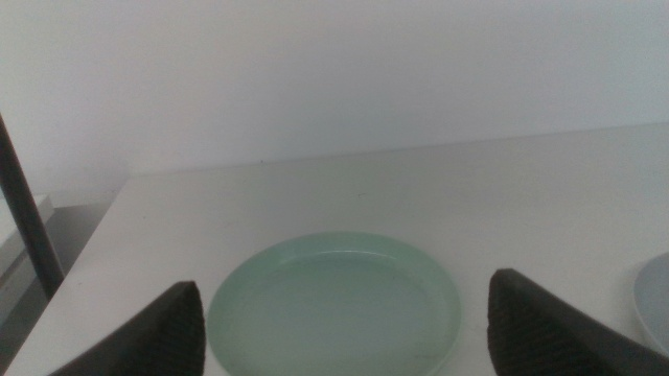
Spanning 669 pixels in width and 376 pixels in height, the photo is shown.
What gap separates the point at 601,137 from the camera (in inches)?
26.16

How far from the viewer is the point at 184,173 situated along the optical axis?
2.125 feet

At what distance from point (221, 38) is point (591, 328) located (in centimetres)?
56.8

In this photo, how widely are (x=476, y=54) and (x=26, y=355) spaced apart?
571 millimetres

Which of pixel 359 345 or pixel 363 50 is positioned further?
pixel 363 50

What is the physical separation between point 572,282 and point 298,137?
0.39 m

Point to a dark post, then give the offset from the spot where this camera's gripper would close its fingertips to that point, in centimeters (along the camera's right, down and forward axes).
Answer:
[25, 209], offset (-27.2, -1.2, 28.7)

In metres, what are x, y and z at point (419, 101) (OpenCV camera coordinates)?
(0.108, -0.120, 0.637)

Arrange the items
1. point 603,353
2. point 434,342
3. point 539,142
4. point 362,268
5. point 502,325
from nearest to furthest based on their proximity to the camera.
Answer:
point 603,353 → point 502,325 → point 434,342 → point 362,268 → point 539,142

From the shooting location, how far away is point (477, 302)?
373mm

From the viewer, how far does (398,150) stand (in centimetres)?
66.9

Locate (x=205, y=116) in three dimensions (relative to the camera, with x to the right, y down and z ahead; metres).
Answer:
(-0.176, -0.097, 0.620)

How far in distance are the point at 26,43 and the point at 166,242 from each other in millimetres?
308

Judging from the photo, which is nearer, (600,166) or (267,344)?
(267,344)

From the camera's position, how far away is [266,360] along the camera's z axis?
328 mm

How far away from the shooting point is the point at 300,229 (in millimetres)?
493

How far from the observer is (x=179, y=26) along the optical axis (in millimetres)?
567

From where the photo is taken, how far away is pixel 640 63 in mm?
639
